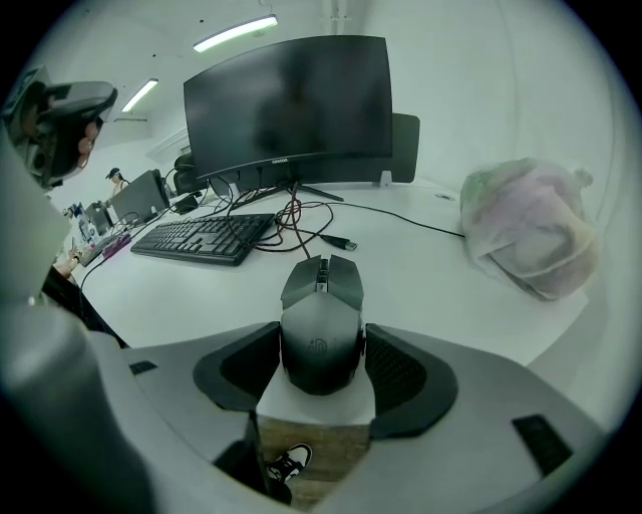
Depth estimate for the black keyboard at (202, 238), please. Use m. 0.224 m
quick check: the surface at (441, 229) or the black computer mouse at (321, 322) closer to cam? the black computer mouse at (321, 322)
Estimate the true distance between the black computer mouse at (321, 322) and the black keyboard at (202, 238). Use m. 0.261 m
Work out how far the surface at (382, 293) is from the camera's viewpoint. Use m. 0.142 m
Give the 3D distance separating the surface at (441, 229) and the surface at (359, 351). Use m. 0.269 m
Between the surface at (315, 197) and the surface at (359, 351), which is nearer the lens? the surface at (359, 351)
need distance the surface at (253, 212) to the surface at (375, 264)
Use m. 0.331 m
